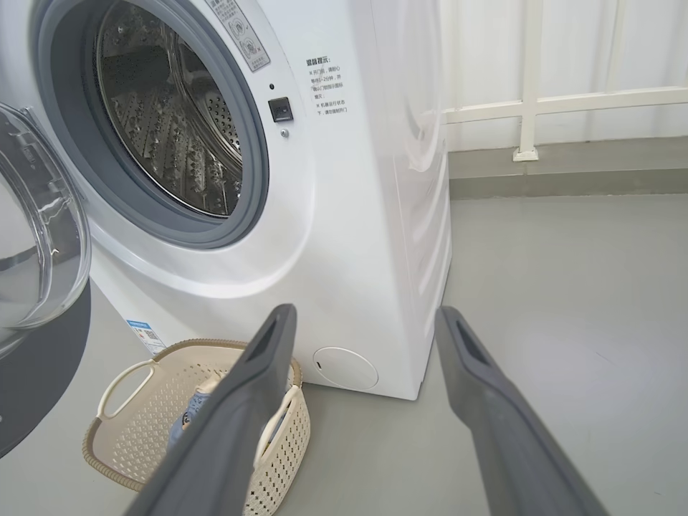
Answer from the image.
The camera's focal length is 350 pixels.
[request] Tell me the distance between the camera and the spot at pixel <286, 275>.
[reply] The distance from the camera to the spot at pixel <286, 275> is 17.7 inches.
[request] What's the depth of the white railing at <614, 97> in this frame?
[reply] The range from the camera to the white railing at <614, 97> is 33.8 inches.
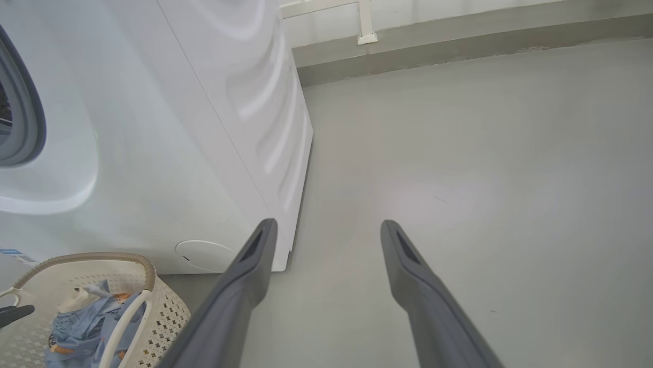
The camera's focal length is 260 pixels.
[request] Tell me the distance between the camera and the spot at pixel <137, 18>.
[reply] The distance from the camera to the spot at pixel <137, 18> is 7.2 inches.
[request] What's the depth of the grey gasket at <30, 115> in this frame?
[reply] The range from the camera to the grey gasket at <30, 115> is 9.7 inches.
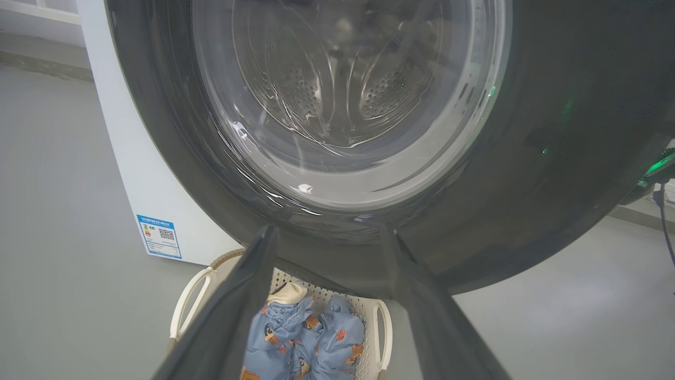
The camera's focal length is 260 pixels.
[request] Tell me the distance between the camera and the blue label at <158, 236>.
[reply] The distance from the camera to the blue label at <158, 236> is 18.1 inches.
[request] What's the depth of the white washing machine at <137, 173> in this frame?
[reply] The range from the camera to the white washing machine at <137, 173> is 15.0 inches.
